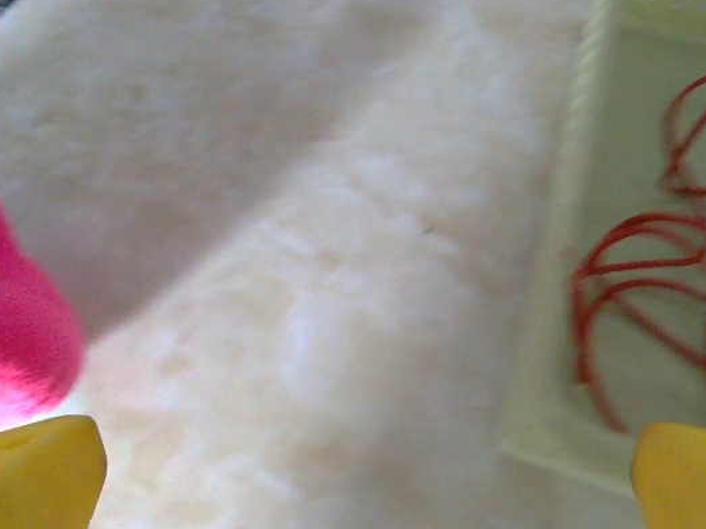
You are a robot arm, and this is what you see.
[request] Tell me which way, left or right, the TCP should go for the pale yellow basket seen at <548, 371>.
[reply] Right
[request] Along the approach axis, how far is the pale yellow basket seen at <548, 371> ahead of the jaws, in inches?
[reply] 1.5 in
